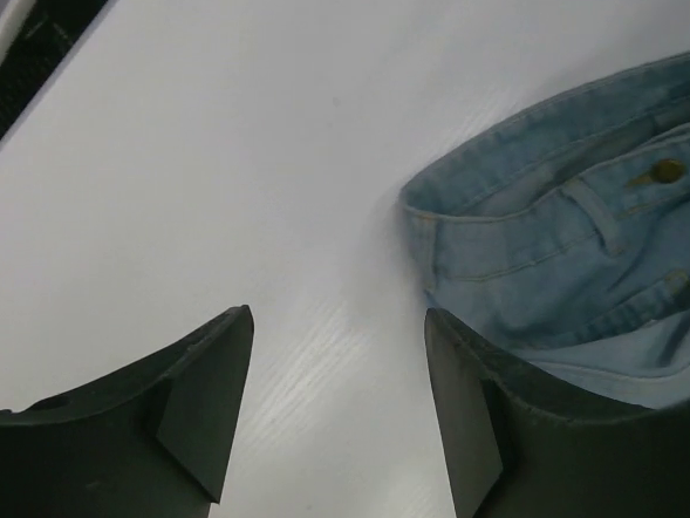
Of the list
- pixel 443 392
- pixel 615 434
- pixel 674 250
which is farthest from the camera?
pixel 674 250

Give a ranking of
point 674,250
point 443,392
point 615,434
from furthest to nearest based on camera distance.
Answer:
point 674,250, point 443,392, point 615,434

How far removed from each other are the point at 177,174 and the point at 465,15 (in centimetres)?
24.8

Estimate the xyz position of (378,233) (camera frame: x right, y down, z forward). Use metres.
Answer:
(0.024, -0.019, 0.339)

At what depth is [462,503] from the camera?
105 mm

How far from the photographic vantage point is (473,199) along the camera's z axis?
0.326m

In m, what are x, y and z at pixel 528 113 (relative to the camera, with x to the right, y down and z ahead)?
(0.130, -0.104, 0.323)

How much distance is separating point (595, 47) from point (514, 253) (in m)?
0.161

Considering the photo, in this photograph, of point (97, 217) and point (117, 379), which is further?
point (97, 217)

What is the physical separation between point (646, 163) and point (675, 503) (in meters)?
0.328

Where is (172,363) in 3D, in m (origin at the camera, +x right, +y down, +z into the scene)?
(-0.036, 0.022, 0.096)

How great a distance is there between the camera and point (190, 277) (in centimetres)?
35.4

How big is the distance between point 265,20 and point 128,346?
0.274 metres

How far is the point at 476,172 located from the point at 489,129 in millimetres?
35

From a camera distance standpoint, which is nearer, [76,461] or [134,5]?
[76,461]

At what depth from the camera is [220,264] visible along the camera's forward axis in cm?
35.1

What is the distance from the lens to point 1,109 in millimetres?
395

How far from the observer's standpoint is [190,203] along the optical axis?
35.6cm

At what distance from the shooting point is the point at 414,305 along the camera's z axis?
1.096ft

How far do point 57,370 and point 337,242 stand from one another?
0.245m

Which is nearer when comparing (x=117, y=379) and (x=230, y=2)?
(x=117, y=379)

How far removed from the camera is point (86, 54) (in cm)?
37.1

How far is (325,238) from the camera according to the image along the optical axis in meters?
0.343
